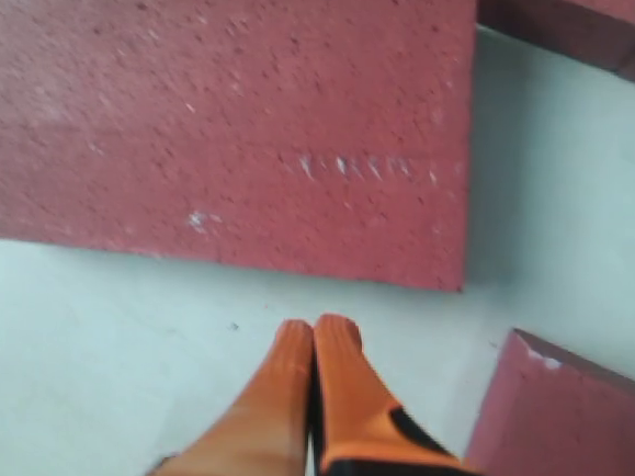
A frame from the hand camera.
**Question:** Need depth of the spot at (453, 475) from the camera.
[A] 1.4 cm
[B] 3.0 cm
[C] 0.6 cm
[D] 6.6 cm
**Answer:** [D]

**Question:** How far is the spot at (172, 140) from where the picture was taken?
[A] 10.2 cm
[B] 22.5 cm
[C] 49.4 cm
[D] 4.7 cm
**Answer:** [B]

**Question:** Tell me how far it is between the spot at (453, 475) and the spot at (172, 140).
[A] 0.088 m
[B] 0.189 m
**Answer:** [B]

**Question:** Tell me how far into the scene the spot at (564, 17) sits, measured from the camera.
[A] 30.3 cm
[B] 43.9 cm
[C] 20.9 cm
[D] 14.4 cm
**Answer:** [C]

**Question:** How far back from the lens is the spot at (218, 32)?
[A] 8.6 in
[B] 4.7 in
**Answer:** [A]

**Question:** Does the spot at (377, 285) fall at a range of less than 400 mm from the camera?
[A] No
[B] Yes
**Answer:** [B]

